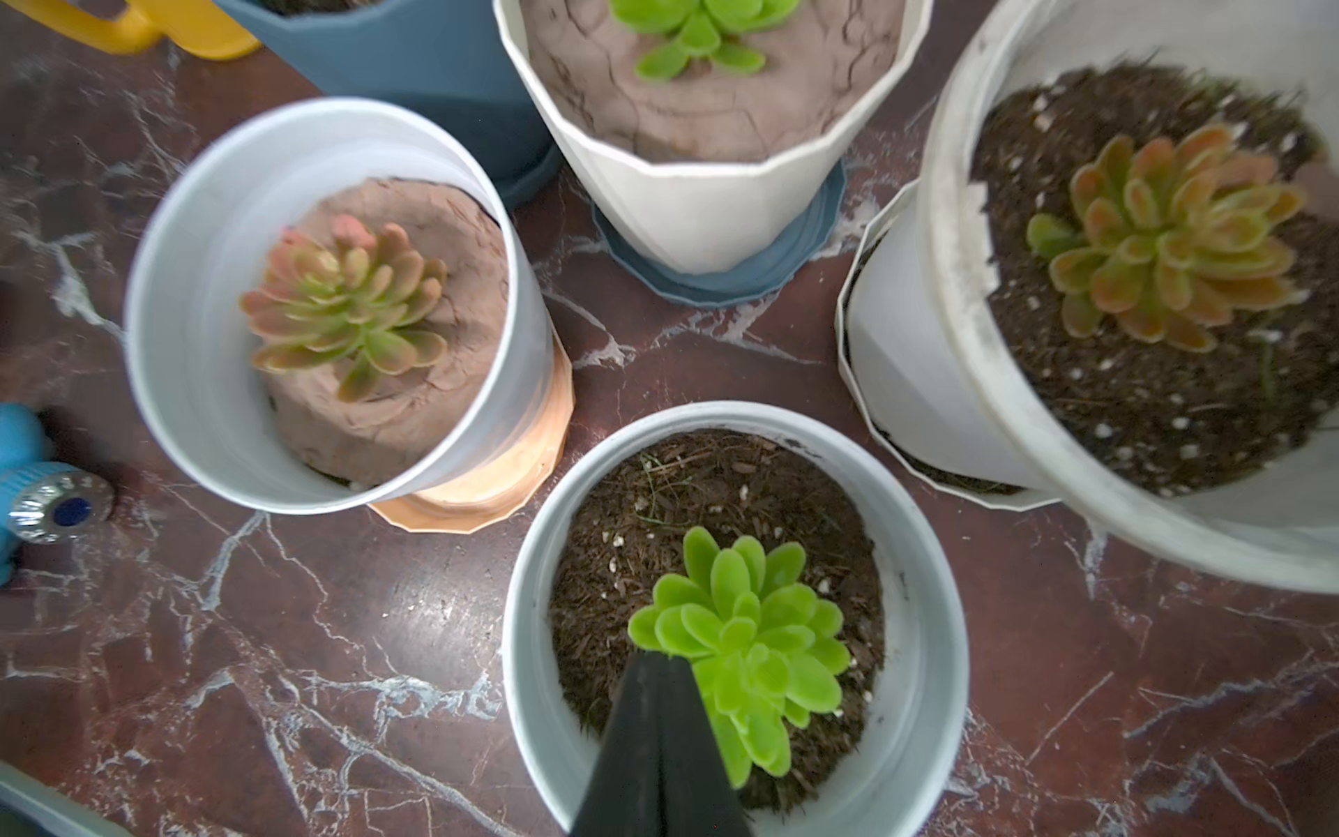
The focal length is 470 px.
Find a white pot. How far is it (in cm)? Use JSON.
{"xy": [309, 149], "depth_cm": 17.5}
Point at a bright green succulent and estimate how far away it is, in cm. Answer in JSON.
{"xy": [736, 617], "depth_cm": 13.2}
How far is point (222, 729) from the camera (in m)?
0.267
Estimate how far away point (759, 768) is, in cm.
15.3
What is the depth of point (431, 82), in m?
0.182
